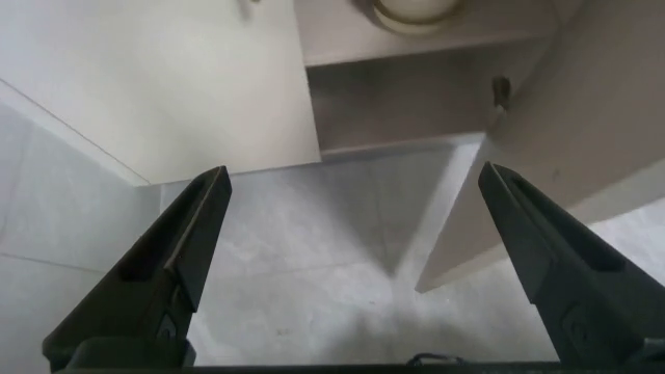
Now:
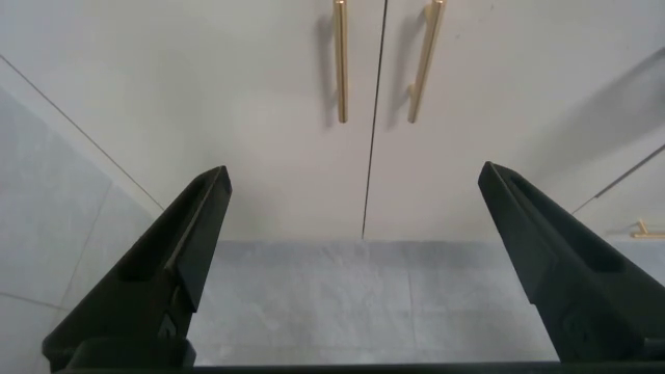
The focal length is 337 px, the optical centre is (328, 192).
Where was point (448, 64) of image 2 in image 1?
out of view
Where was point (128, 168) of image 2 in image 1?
[44, 99]
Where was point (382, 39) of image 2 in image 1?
out of view
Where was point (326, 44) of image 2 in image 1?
out of view
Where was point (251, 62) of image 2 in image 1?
out of view
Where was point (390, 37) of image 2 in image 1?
out of view
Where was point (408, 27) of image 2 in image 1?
out of view
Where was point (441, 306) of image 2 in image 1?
[408, 218]
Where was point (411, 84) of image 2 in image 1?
out of view
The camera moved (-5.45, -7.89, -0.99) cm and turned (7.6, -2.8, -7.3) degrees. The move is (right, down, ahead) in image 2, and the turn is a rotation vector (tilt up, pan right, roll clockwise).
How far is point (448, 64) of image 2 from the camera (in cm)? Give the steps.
Same point in image 1: out of view, so can't triangulate
Depth ≈ 35.5 cm
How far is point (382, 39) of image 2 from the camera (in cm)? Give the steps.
Same point in image 1: out of view, so can't triangulate
Depth ≈ 32.9 cm
